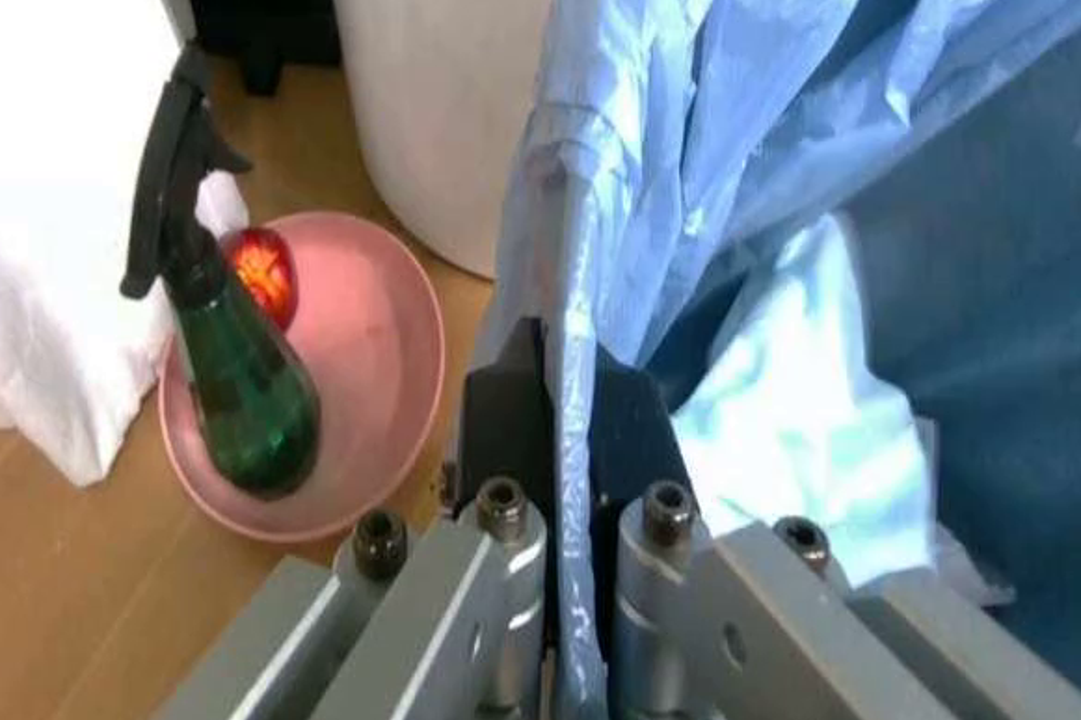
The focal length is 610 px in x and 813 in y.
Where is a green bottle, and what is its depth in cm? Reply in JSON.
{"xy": [253, 391], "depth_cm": 39.9}
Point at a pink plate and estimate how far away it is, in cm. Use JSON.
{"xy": [365, 330], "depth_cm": 52.8}
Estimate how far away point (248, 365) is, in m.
0.388
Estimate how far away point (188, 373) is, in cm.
37.9
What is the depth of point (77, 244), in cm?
40.9
